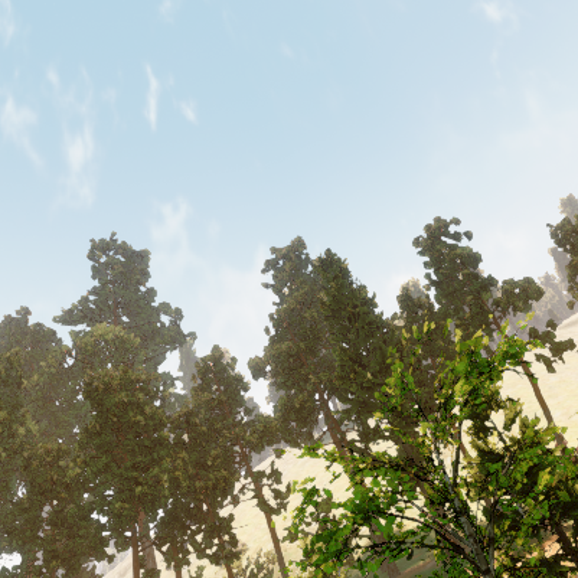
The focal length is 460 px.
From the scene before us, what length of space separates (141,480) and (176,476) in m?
3.29

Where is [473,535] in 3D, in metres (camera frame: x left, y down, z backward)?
(-6.36, 8.39, -15.56)

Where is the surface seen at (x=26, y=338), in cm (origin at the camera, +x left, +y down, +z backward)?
(3719, 683, -7187)

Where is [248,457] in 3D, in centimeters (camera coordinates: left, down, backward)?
(423, 1906, -5443)

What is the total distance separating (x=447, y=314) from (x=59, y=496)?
40.7 metres

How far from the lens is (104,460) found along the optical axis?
43325 mm

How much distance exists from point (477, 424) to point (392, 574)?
23778 millimetres

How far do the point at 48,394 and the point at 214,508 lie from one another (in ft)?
131

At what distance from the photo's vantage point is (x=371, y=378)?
43.1 m

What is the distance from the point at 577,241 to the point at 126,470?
47.1 m

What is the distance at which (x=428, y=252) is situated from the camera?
4881cm

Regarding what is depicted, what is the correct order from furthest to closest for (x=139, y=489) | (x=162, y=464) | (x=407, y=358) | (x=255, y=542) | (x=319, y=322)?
1. (x=255, y=542)
2. (x=319, y=322)
3. (x=407, y=358)
4. (x=162, y=464)
5. (x=139, y=489)

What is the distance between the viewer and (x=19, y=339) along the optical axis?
236 feet

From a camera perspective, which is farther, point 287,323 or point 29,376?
point 29,376

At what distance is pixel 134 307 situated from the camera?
7491cm

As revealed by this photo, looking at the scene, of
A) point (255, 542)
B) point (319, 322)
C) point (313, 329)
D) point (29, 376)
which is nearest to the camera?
point (313, 329)

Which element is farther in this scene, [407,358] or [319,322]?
[319,322]

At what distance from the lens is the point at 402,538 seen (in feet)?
55.7

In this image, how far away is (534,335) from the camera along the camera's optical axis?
42789 millimetres

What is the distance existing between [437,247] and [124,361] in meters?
44.0

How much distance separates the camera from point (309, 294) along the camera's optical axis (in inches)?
2472

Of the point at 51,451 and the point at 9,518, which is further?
the point at 51,451

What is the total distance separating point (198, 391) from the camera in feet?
185
